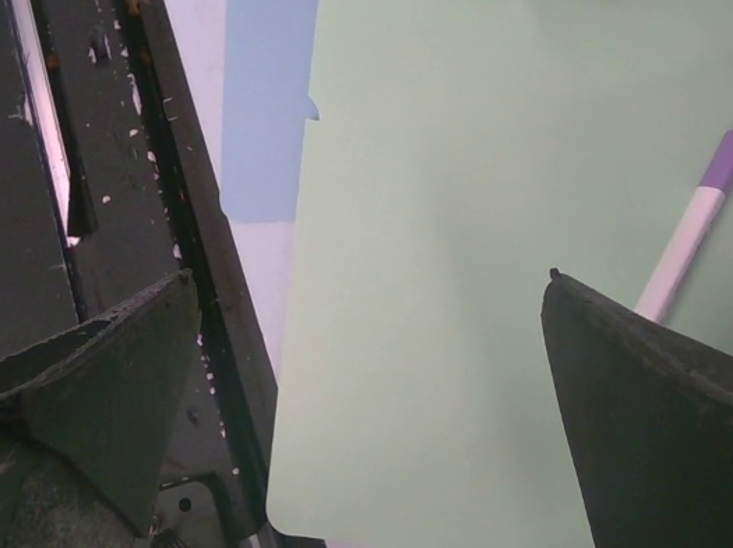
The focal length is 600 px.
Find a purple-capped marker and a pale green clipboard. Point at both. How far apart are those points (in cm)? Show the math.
Purple-capped marker: at (721, 174), depth ≈ 28.1 cm
Pale green clipboard: at (528, 108), depth ≈ 30.0 cm
Offset in the image plane ≈ 9.3 cm
Depth offset = 30.0 - 28.1 = 1.9 cm
Total distance = √(offset in the image plane² + depth offset²) = √(9.3² + 1.9²) = 9.5 cm
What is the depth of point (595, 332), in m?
0.113
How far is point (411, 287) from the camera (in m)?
0.296
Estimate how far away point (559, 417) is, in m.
0.279
